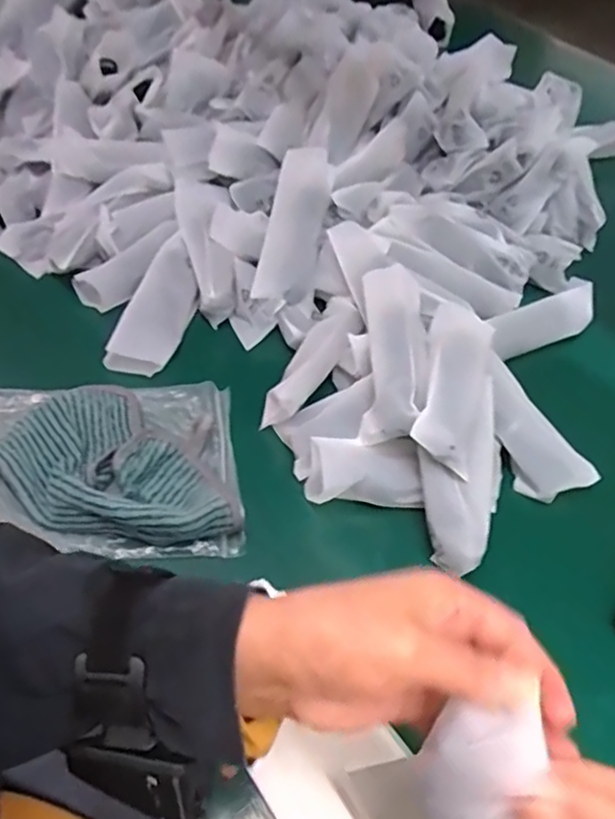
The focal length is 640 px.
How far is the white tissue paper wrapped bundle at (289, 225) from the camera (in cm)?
58.1
